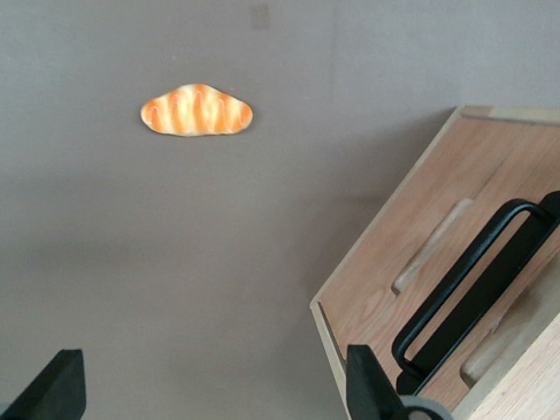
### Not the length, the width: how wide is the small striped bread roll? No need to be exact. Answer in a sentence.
In reality, the small striped bread roll is 6 centimetres wide.

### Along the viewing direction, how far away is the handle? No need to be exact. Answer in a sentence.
From the lens, the handle is about 36 centimetres away.

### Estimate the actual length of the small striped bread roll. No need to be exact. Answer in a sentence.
The estimate for the length of the small striped bread roll is 13 centimetres.

